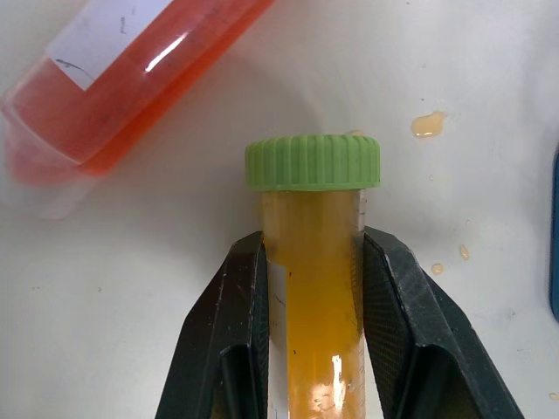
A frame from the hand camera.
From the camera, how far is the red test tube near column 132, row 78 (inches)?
Approx. 2.9 in
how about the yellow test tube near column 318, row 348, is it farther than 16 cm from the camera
No
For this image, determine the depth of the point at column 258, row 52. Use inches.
Approx. 3.7 in
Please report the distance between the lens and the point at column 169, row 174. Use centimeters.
Approx. 9.6 cm
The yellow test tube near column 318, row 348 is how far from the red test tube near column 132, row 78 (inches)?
Approx. 3.0 in
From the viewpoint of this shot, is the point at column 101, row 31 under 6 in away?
Yes
